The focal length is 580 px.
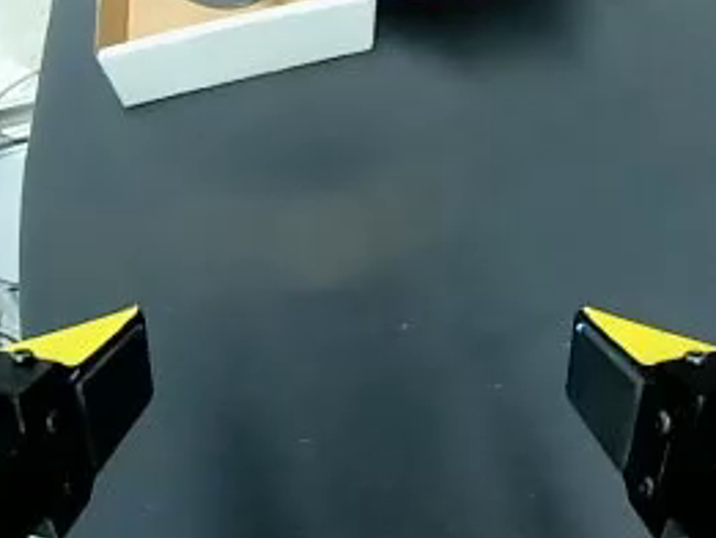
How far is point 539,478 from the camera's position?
208mm

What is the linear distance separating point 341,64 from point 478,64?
0.072 metres

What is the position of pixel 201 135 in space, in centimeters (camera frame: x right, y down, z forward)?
(-7.9, -6.4, 27.6)

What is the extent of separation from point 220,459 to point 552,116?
0.714ft

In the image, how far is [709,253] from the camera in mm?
233

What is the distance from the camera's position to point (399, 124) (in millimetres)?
271

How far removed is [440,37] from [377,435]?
205 millimetres

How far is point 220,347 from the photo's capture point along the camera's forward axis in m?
0.236

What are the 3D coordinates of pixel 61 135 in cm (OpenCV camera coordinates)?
(-16.3, -6.5, 28.2)

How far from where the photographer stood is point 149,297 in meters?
0.246

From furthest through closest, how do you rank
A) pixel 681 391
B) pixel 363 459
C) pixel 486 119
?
pixel 486 119
pixel 363 459
pixel 681 391

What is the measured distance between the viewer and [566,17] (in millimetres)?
291

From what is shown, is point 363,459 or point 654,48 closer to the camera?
point 363,459

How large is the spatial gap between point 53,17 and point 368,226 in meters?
0.261

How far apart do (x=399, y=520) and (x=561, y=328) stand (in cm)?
10.0

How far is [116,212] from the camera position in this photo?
0.861ft

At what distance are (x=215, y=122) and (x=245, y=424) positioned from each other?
0.149 metres

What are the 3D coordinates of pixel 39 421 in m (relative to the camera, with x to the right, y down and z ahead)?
(-0.046, 0.025, 0.075)

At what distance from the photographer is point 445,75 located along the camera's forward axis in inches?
11.05

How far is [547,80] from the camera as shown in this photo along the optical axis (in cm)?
27.5

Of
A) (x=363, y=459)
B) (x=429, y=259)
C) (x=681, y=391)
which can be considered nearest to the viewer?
(x=681, y=391)

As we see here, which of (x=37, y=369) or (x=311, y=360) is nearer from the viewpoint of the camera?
(x=37, y=369)

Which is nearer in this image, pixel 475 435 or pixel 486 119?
pixel 475 435
